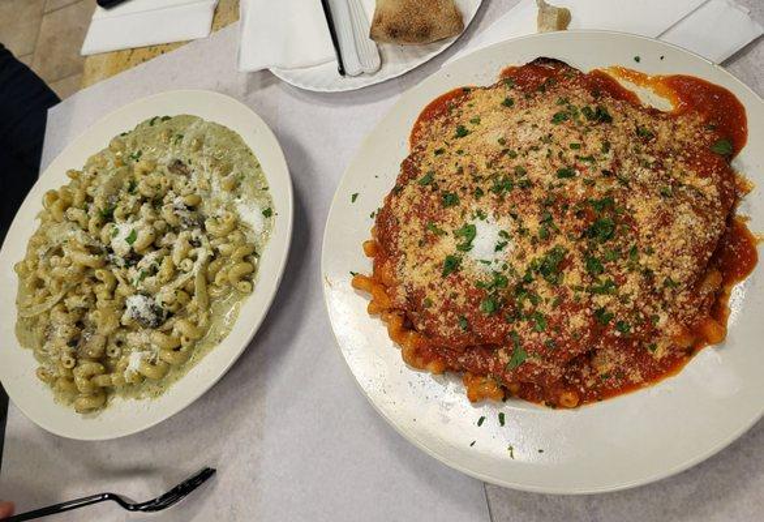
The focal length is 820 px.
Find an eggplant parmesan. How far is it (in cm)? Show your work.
Pixel: (561, 235)
Endpoints: (369, 306), (733, 172)
Span in the image = sqrt((733 - 369)**2 + (306 - 172)**2) = 388 px
Real span ~ 22.0 cm
Distance = focal length * real span / span in the image = 820 * 22.0 / 388 = 46.5 cm
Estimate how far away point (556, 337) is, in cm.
45.2
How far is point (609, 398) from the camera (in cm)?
44.5
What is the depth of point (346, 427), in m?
0.537
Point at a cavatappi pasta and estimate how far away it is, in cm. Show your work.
Pixel: (141, 260)
Endpoints: (55, 393), (230, 132)
Span in the image = sqrt((230 - 55)**2 + (393 - 132)**2) = 314 px
Real span ~ 23.0 cm
Distance = focal length * real span / span in the image = 820 * 23.0 / 314 = 60.1 cm
